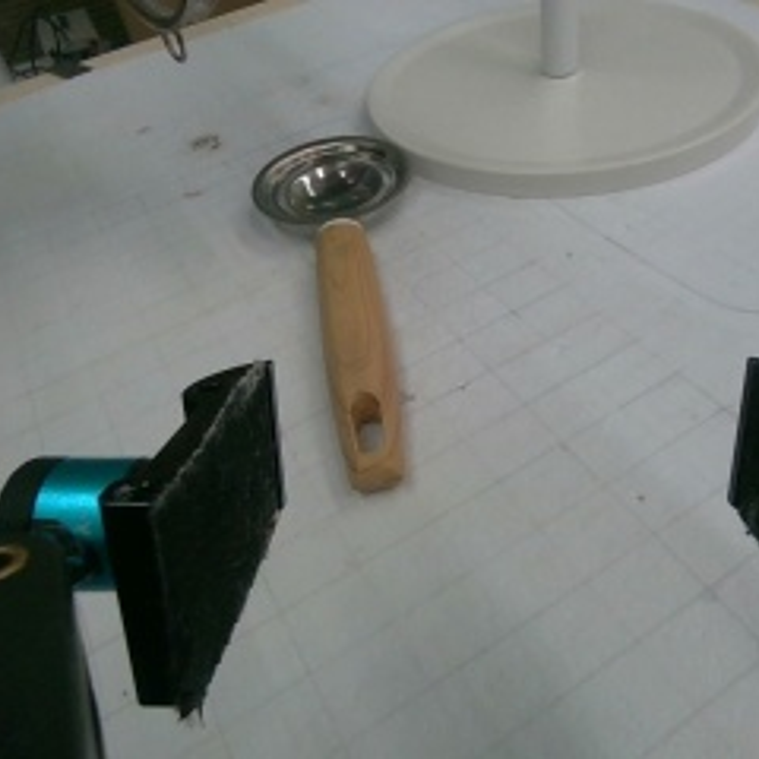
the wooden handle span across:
2.2 centimeters
